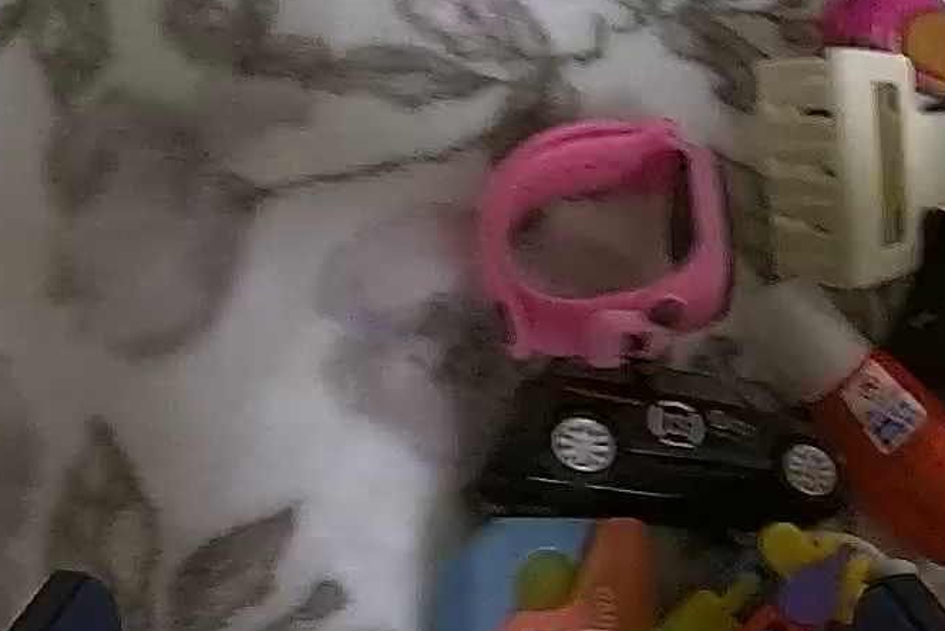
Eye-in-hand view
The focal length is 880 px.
Would the black toy car get closer to the centre if the camera's view shifted left?
No
A guess about which side of the orange bottle seen at (921, 480) the black toy car is on turned out incorrect. Which side was guessed, right or left?
Right
If a detector's box slid from the orange bottle seen at (921, 480) onto the pink watch by mistake, did it slide left or right?
Left
